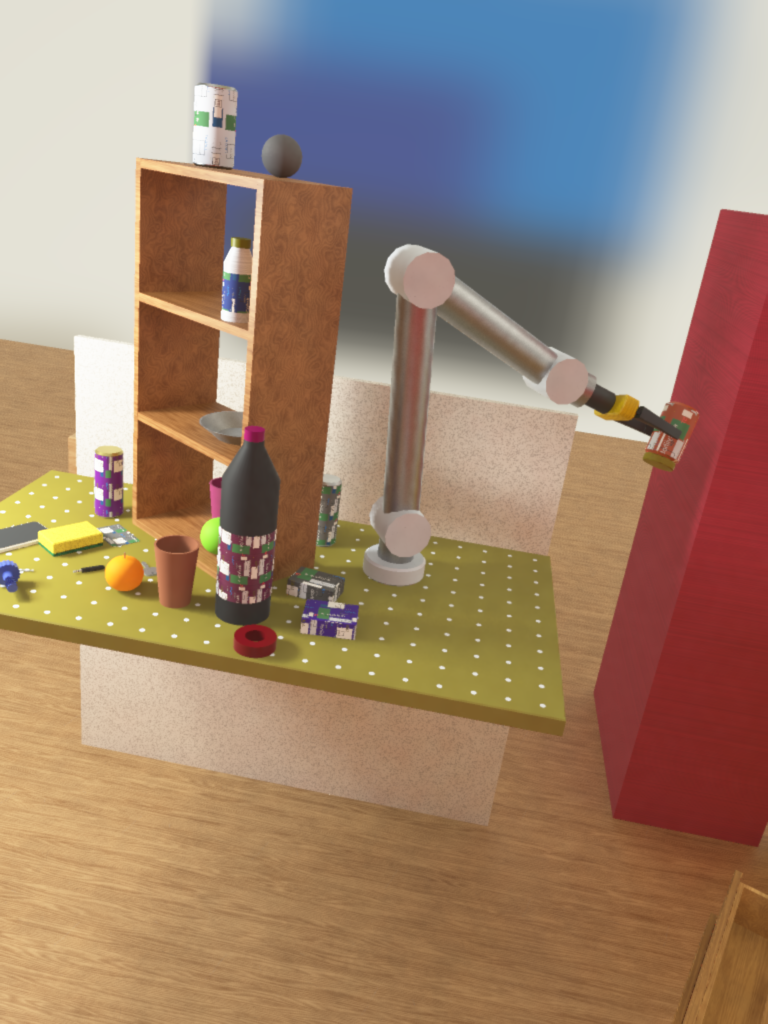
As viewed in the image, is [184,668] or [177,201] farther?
[184,668]

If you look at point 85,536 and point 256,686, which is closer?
point 85,536

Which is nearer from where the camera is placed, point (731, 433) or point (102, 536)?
point (102, 536)

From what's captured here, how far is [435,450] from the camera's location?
180.5 centimetres

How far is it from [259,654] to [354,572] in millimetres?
340

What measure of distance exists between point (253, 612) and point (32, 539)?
0.462 meters

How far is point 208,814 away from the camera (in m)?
2.071

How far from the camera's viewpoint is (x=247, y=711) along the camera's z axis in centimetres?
213.0

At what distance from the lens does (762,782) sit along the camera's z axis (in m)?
2.128

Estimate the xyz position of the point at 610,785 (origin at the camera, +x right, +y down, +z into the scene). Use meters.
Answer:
(0.629, 0.760, 2.322)

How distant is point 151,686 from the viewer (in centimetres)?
214.5

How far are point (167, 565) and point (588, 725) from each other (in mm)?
1737

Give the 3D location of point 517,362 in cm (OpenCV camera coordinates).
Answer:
(23.6, -26.4, 147.6)

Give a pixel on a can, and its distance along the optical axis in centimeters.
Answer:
(214, 126), 132.7 centimeters

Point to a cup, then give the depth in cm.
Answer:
(176, 569), 130.6 cm

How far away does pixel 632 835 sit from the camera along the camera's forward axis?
2189 mm

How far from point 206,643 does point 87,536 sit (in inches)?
14.69

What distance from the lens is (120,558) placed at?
1.356 metres

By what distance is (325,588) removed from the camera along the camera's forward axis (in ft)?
4.609
